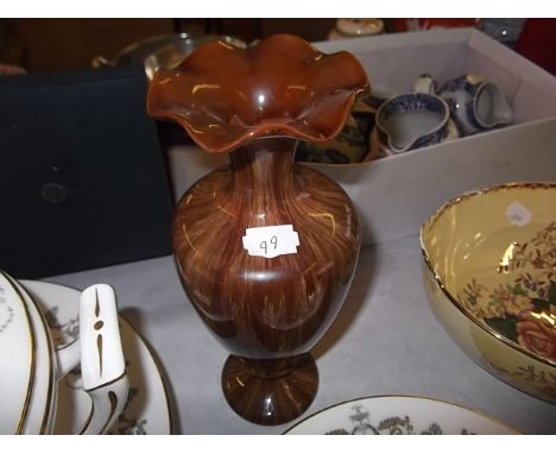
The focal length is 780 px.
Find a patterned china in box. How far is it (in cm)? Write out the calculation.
Pixel: (472, 102)
Endpoints: (418, 77), (512, 120)
Span in the image = √((512 - 418)² + (120 - 77)²) = 103 px
Physical span ≈ 10.3 cm
Distance from the camera = focal length · physical span / span in the image = 780 · 10.3 / 103 = 78.0 cm
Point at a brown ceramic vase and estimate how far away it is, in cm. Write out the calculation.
Pixel: (261, 195)
Endpoints: (258, 45), (272, 423)
Span in the image = √((272 - 258)² + (423 - 45)²) = 378 px
Physical span ≈ 24.7 cm
Distance from the camera = focal length · physical span / span in the image = 780 · 24.7 / 378 = 51.0 cm
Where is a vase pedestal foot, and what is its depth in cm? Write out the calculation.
Pixel: (270, 388)
Endpoints: (222, 389), (317, 386)
Span in the image = √((317 - 222)² + (389 - 386)²) = 95 px
Physical span ≈ 7.5 cm
Distance from the camera = focal length · physical span / span in the image = 780 · 7.5 / 95 = 61.6 cm
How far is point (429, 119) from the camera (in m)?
0.767
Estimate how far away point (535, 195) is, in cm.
67.7
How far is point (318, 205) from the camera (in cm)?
51.6
